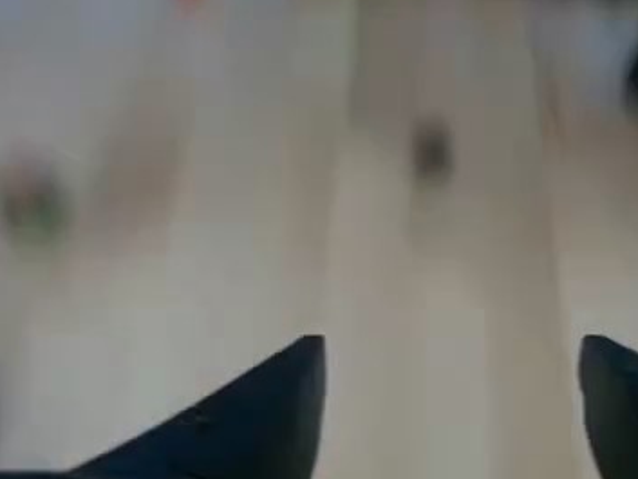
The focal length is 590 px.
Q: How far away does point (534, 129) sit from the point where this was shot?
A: About 406 mm.
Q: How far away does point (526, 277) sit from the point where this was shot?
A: About 342 mm.
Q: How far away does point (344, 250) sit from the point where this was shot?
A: About 345 mm.
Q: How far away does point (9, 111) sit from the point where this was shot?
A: About 383 mm.
